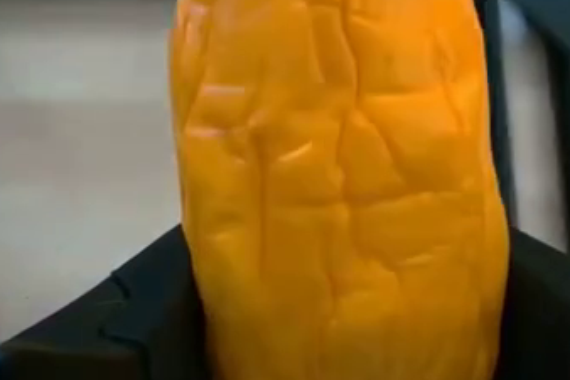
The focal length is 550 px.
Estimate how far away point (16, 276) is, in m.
0.251
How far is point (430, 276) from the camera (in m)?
0.071
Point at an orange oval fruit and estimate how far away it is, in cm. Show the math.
Pixel: (339, 129)
Edges: (178, 159), (488, 129)
Size in the image = √((488 − 178)² + (159 − 129)²) = 311 px
Actual size ≈ 4.3 cm
Depth = focal length × actual size ÷ size in the image = 550 × 4.3 ÷ 311 = 7.6 cm
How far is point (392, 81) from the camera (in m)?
0.070
